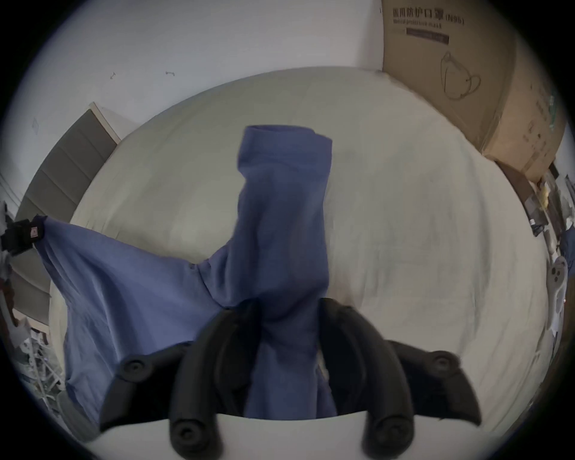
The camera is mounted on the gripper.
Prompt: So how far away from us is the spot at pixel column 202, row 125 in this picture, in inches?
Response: 10.6 in.

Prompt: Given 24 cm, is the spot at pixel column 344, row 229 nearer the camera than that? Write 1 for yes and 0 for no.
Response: 1

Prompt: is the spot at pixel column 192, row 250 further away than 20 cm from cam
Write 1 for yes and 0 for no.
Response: 0

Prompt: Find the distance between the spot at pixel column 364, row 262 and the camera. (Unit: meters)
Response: 0.111 m, roughly.

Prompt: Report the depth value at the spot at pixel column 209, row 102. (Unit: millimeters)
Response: The spot at pixel column 209, row 102 sits about 368 mm away.

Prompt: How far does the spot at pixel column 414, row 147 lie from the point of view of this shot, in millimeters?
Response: 163 mm or so.

